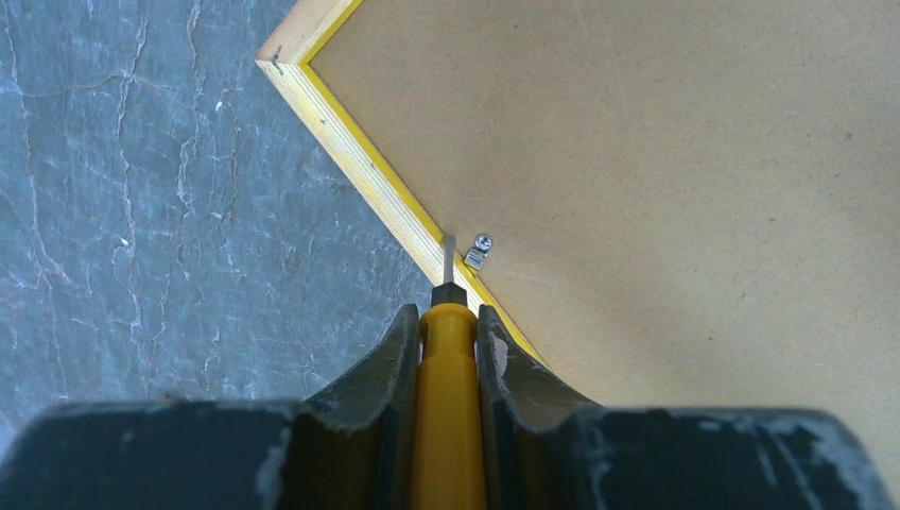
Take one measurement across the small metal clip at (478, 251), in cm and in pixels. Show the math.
True span ≈ 1.7 cm
Endpoints: (470, 268), (487, 234)
Span in pixels = √((487 - 470)² + (268 - 234)²) = 38 px
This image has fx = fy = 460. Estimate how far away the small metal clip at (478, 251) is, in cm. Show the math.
Distance from the camera = focal length × true span / span in pixels = 460 × 1.7 / 38 = 20.6 cm
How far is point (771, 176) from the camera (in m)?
0.16
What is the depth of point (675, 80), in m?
0.15
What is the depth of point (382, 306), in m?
0.24
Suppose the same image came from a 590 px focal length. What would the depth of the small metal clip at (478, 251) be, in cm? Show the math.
Distance from the camera = focal length × true span / span in pixels = 590 × 1.7 / 38 = 26.4 cm
